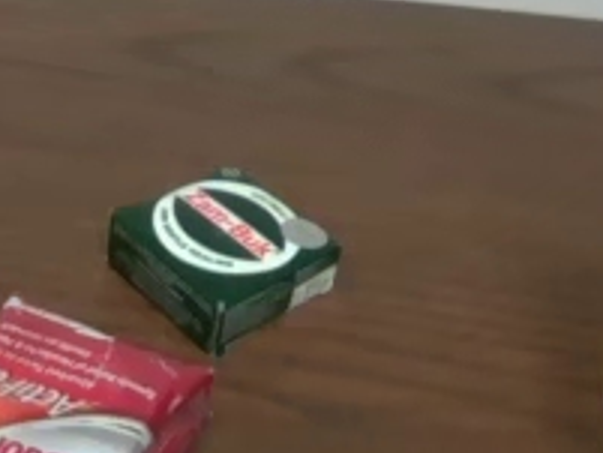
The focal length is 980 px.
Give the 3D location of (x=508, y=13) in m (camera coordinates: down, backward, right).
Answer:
(-0.137, -0.627, 0.132)

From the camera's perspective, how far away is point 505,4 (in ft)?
2.050

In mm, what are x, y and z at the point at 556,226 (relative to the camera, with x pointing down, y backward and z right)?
(-1, -443, 111)

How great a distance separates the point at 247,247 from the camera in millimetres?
355

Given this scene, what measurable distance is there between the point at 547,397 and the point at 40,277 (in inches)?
7.43

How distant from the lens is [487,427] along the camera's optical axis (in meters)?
0.342

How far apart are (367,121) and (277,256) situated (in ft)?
0.518

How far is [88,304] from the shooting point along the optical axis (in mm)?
359

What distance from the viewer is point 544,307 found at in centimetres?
39.6

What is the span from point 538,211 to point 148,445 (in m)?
0.243

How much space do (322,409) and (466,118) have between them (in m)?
0.224

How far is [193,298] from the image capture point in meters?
0.340

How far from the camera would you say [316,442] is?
1.067 feet

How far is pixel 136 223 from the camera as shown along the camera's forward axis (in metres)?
0.359

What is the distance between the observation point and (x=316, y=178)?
448mm

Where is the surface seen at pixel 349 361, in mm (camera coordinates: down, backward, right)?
(47, -356, 16)

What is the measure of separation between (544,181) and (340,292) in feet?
0.458
